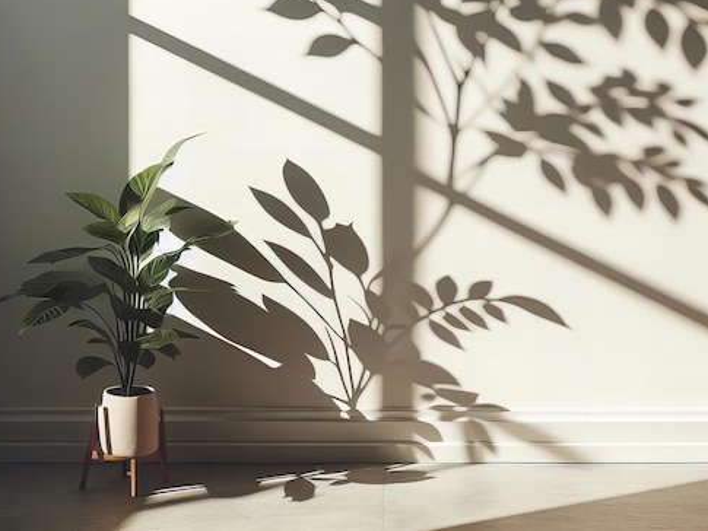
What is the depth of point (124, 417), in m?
3.186
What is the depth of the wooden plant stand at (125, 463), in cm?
327.3
